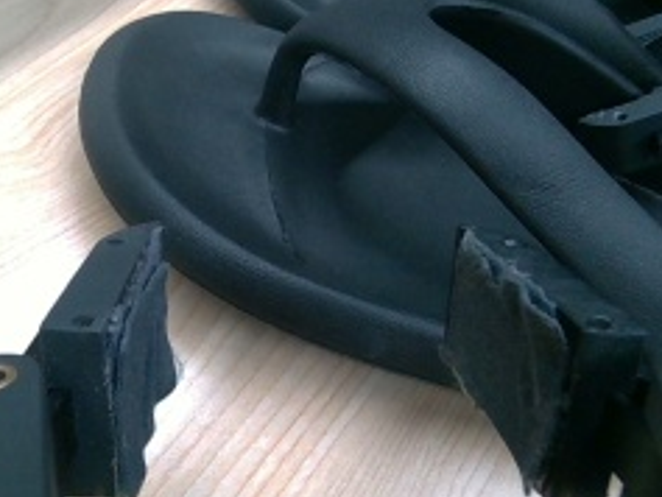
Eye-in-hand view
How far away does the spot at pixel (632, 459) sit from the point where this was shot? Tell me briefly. Its depth is about 7.8 centimeters.
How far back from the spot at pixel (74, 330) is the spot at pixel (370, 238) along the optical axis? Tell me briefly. Approximately 11.6 centimeters.
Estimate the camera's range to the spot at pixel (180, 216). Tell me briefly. Estimated at 16.3 centimeters.
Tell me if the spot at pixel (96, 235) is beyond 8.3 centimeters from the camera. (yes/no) yes
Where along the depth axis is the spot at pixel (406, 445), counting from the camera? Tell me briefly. Roughly 17.5 centimeters.
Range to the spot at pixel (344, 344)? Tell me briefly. The depth is 17.3 centimeters.
